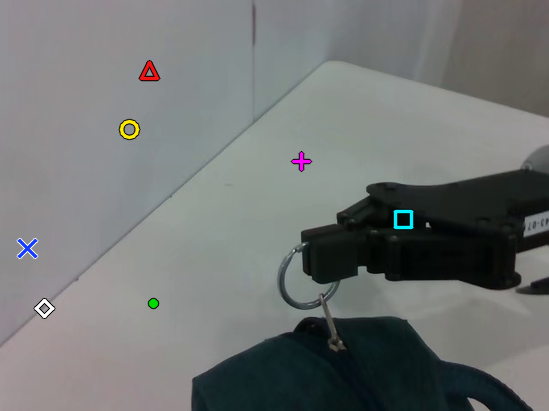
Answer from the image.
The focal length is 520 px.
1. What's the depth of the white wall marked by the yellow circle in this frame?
It's 452 millimetres away.
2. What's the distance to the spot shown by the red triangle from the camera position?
Approximately 442 millimetres.
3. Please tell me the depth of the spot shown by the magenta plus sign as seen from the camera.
Somewhere near 603 millimetres.
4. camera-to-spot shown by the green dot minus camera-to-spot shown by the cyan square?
Roughly 178 millimetres.
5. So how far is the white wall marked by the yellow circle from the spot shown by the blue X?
Around 128 millimetres, point to point.
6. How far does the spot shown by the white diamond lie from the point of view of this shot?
Maybe 447 millimetres.
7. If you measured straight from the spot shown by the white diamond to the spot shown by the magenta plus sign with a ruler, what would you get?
Close to 309 millimetres.
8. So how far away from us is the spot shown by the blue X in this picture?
I'd say 405 millimetres.
